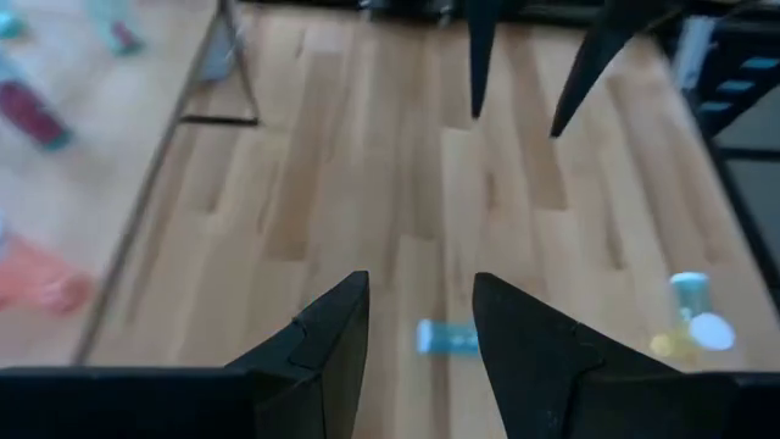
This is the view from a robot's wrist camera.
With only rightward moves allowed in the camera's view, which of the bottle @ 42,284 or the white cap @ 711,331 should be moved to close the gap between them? The bottle.
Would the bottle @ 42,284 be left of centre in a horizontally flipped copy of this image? No.
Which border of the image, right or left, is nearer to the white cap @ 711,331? Right.
